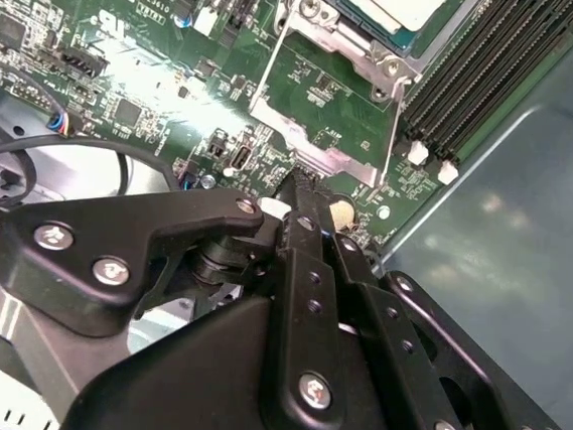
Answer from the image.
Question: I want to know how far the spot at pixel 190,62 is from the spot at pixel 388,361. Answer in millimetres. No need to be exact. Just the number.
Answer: 158

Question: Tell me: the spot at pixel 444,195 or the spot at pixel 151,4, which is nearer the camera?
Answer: spot at pixel 151,4

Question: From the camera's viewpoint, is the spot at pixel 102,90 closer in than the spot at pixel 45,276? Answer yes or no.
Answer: No

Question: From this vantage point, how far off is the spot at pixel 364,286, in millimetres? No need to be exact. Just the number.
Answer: 101

